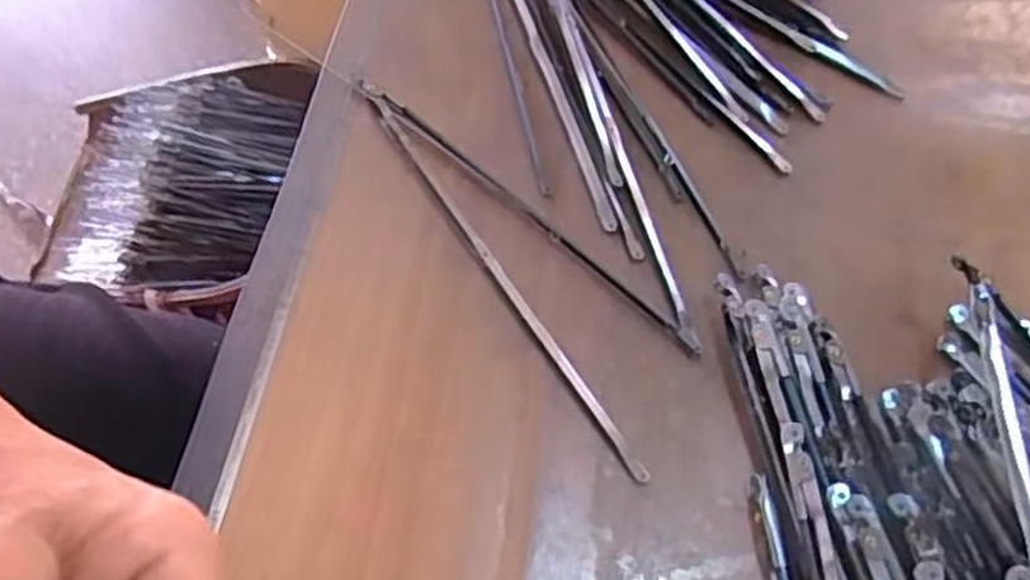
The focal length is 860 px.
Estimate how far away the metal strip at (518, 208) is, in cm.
30.7
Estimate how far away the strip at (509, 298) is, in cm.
29.4
